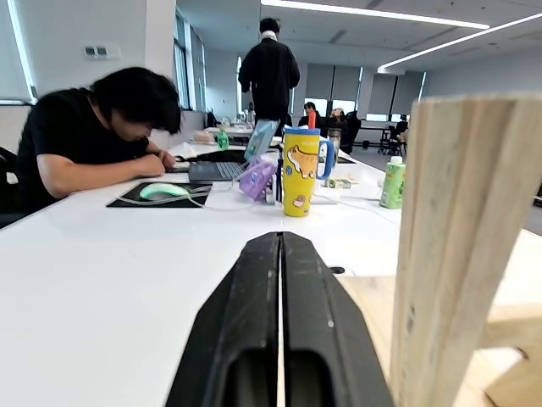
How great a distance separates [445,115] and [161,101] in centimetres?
99.7

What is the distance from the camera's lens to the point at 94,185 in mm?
780

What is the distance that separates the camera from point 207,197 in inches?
29.68

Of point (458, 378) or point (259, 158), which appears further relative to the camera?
point (259, 158)

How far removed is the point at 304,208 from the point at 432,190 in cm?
54.6

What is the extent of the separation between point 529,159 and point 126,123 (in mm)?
1062

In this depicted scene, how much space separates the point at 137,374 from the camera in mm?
234

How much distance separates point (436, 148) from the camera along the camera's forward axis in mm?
93

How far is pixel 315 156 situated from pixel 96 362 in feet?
1.743

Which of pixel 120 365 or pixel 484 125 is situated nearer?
pixel 484 125

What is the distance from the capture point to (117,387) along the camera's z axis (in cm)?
22.2

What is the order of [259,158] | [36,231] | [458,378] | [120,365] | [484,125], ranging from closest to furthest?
[484,125]
[458,378]
[120,365]
[36,231]
[259,158]

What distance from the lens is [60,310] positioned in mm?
301

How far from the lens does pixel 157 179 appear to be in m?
0.920

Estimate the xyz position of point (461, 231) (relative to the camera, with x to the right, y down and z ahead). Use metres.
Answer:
(0.071, 0.004, 0.099)

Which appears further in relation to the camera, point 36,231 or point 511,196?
point 36,231

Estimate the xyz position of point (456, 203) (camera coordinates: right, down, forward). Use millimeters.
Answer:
(68, -7, 97)

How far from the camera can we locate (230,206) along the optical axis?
69.1cm

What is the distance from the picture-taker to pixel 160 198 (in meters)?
0.707

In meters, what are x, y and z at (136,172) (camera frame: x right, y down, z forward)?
(-0.479, -0.168, 0.882)

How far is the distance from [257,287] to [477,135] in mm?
85

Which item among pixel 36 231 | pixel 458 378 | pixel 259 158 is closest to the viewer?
pixel 458 378

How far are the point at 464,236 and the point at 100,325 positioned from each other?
0.344 metres
